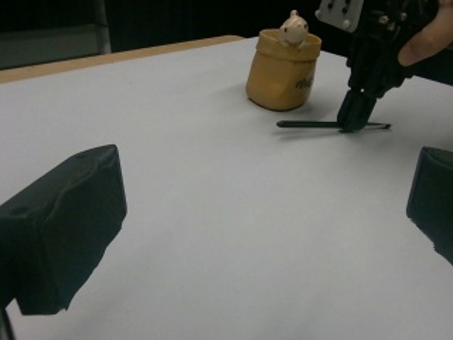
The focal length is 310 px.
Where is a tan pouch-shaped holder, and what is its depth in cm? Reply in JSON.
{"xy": [283, 65], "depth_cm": 33.9}
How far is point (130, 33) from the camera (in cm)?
204.3
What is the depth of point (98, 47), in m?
1.84
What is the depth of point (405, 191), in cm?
26.3
